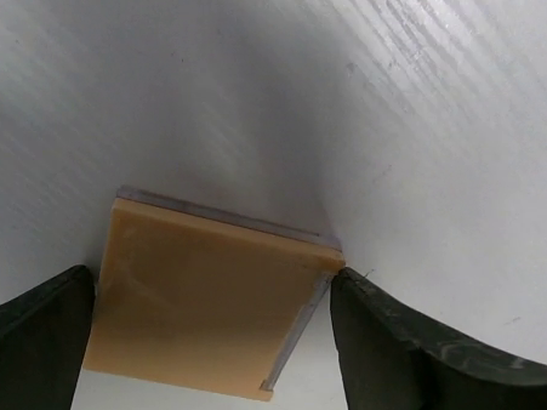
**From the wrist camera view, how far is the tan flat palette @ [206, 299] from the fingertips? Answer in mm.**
11 millimeters

